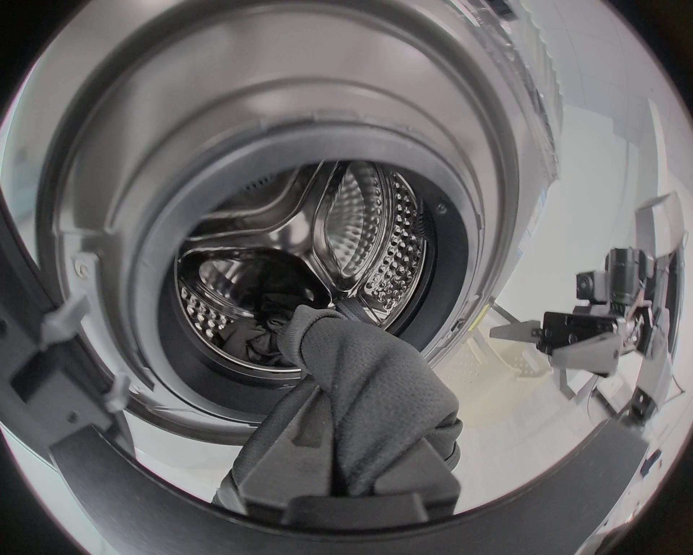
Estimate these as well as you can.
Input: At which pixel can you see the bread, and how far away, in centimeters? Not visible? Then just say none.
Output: none
Input: Tell me the distance from the viewpoint to pixel (274, 134). Report lengths in centimeters.
Output: Roughly 6.0 cm
Input: Let me know the depth of pixel (189, 388). Report lengths in centimeters.
Output: Roughly 11.3 cm
Input: Would the drum at pixel (361, 223) be more than 100 cm from the camera in this shot? Not visible? Then just say none.
Output: Nope
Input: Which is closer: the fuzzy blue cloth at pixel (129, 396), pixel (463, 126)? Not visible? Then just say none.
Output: none
